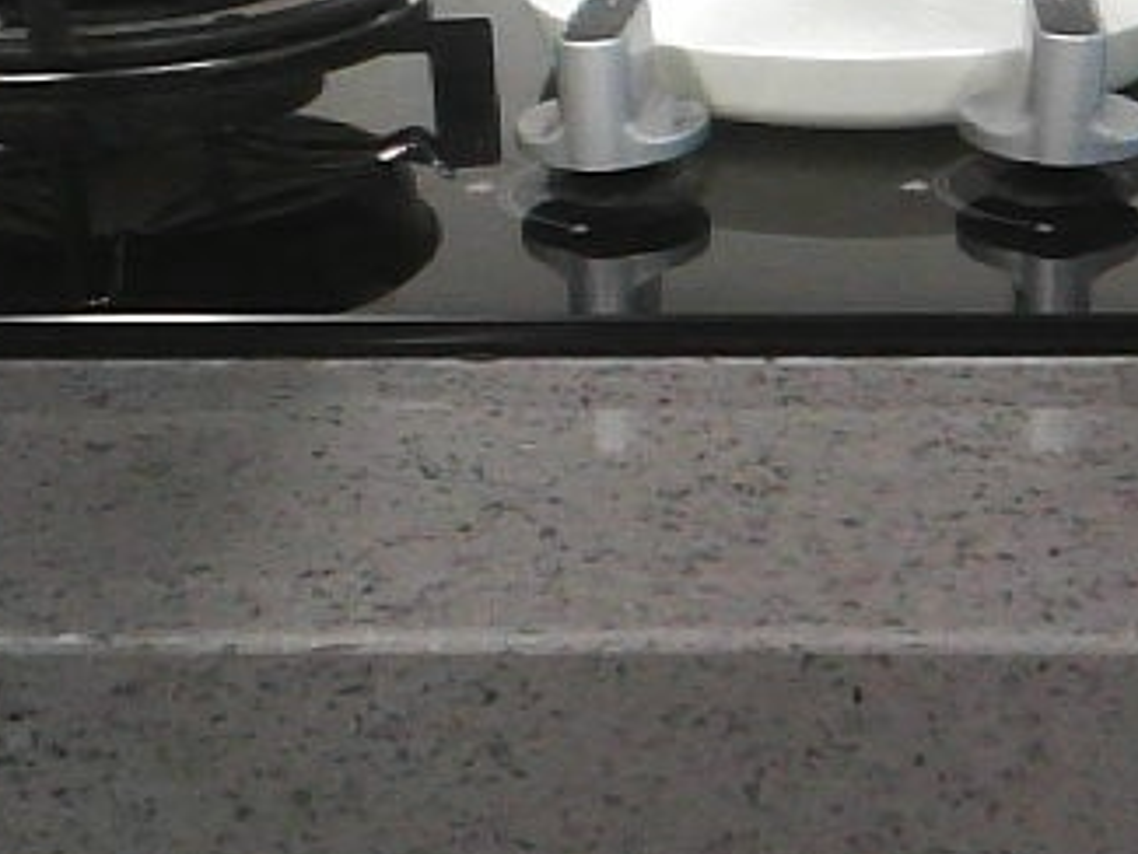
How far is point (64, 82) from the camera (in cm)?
44.9
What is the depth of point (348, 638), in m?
0.234
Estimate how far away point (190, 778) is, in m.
0.242
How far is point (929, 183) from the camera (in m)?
0.399
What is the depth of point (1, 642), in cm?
23.4
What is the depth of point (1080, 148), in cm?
34.6
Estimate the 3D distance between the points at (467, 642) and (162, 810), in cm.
5.3
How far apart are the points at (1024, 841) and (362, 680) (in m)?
0.095
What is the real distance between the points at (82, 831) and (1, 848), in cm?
1.2
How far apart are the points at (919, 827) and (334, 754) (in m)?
0.082
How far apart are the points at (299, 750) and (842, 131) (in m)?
0.206
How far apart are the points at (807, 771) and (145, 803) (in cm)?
9.4
